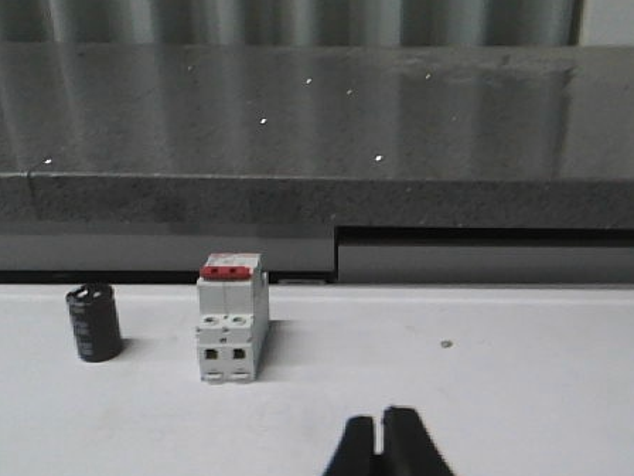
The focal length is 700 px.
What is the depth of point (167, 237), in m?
0.561
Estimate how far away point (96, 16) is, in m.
0.990
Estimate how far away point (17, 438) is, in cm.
41.1
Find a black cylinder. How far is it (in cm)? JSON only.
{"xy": [96, 323], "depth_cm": 46.8}
